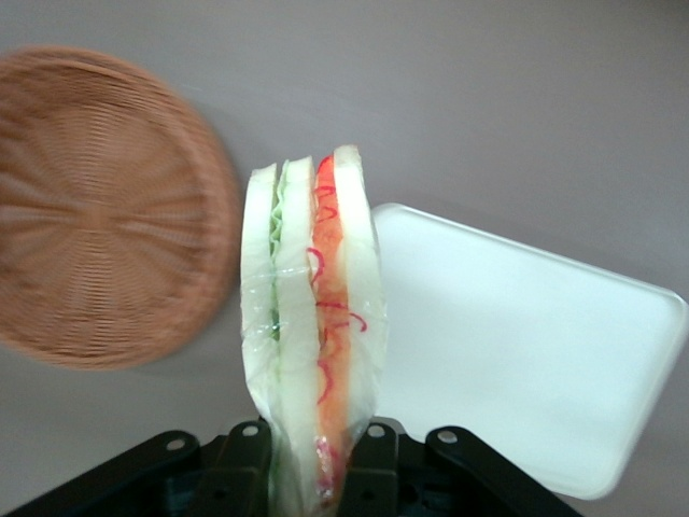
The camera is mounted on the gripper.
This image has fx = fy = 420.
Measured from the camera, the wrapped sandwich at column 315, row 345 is 129 millimeters away.
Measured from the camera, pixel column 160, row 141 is 404 millimeters away.
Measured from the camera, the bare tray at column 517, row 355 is 466 millimeters away.
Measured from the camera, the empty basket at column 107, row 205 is 418 millimeters away.
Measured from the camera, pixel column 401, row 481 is 105 millimeters away.
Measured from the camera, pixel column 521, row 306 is 457 millimeters away.
